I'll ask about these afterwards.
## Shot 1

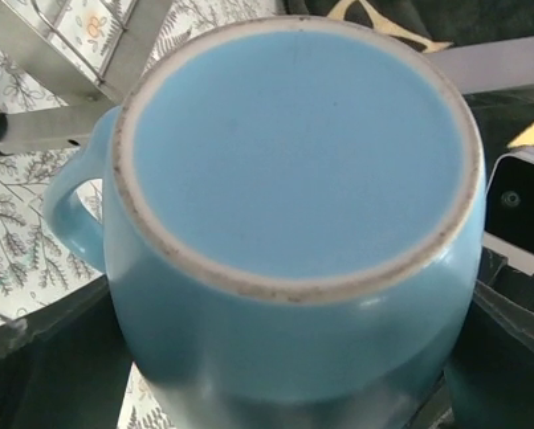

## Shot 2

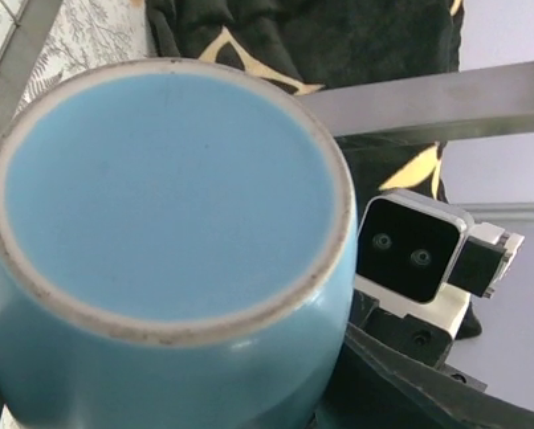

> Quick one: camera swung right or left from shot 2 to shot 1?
Left.
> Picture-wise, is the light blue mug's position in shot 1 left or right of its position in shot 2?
Right.
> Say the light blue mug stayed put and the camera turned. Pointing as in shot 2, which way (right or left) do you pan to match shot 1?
Left.
